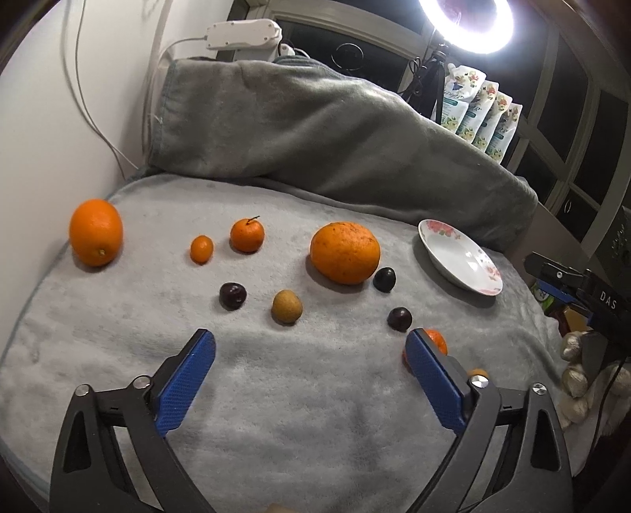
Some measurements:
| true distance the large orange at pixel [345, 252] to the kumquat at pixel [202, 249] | 137 mm |
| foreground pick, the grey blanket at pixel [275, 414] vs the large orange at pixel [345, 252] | the grey blanket |
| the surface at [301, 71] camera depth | 256 mm |
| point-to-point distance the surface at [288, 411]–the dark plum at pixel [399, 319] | 136 mm |
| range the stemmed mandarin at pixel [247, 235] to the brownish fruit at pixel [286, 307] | 92 mm |
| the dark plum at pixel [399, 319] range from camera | 220 mm |
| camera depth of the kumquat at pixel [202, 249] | 218 mm |
